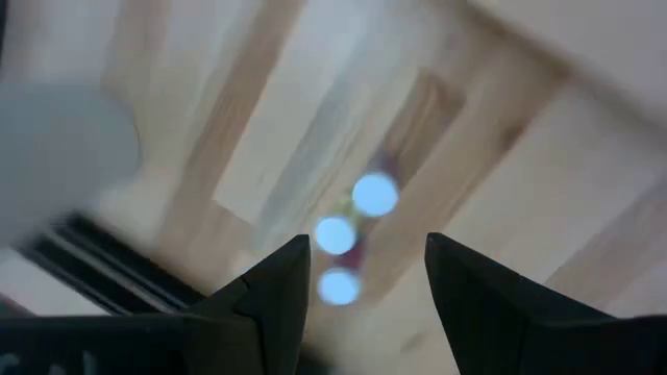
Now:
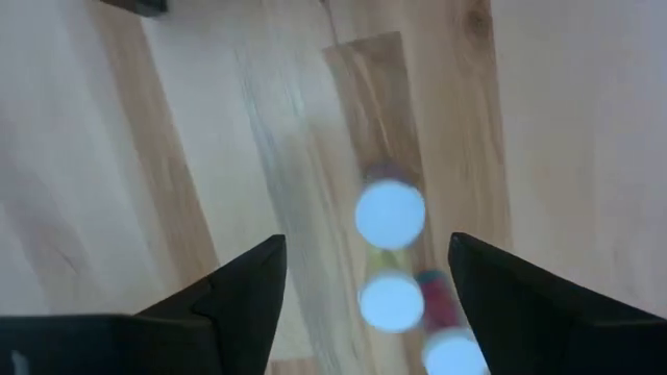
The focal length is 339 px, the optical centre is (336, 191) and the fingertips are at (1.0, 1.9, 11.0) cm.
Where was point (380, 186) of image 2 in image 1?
[383, 179]
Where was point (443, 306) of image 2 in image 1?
[355, 258]
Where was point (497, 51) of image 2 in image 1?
[504, 161]
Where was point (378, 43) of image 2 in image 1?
[453, 95]
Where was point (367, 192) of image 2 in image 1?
[371, 174]
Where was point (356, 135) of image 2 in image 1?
[393, 132]
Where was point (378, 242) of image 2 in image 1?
[357, 205]
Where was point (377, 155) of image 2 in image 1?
[393, 152]
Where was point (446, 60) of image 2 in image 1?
[476, 140]
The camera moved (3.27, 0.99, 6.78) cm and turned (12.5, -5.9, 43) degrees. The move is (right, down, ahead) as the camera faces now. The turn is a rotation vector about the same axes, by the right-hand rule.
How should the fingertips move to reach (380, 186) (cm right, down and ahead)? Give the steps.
Same point in image 1: (383, 179)
Lens distortion: small
Without the rotation = (383, 179) rotated by (-12.5, 5.9, -43) degrees = (422, 205)
Shift in x = 422 − 380 = 42 px
Pixels from centre = 422 − 336 = 86 px
Depth = (focal length × move right − pixels from centre × move ahead) ÷ shift = (339 × 3.27 − 86 × 6.78) ÷ 42 = (1108.53 − 583.08) ÷ 42 = 525.45 ÷ 42 = 12.5 cm
Right of the camera = (x − centre x) × depth ÷ focal length = (380 − 336) × 12.5 ÷ 339 = 1.6 cm
Down from the camera = (y − centre y) × depth ÷ focal length = (186 − 191) × 12.5 ÷ 339 = -0.2 cm
From the fingertips = (right, down, depth) − fingertips = (1.6, -0.2, 12.5) − (1.0, 1.9, 11.0) = (0.6, -2.1, 1.5) cm
Is that point where the fingertips would close? no
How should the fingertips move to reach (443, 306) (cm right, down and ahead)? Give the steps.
Same point in image 1: (355, 258)
Lens distortion: small
Without the rotation = (355, 258) rotated by (-12.5, 5.9, -43) degrees = (461, 287)
Shift in y = 287 − 306 = -19 px
Pixels from centre = 287 − 191 = 96 px
Depth = (focal length × move down − pixels from centre × move ahead) ÷ shift = (339 × 0.99 − 96 × 6.78) ÷ (-19) = (335.61 − 650.88) ÷ (-19) = -315.27 ÷ (-19) = 16.6 cm
Right of the camera = (x − centre x) × depth ÷ focal length = (443 − 336) × 16.6 ÷ 339 = 5.2 cm
Down from the camera = (y − centre y) × depth ÷ focal length = (306 − 191) × 16.6 ÷ 339 = 5.6 cm
From the fingertips = (right, down, depth) − fingertips = (5.2, 5.6, 16.6) − (1.0, 1.9, 11.0) = (4.2, 3.7, 5.6) cm
Is that point where the fingertips would close? no
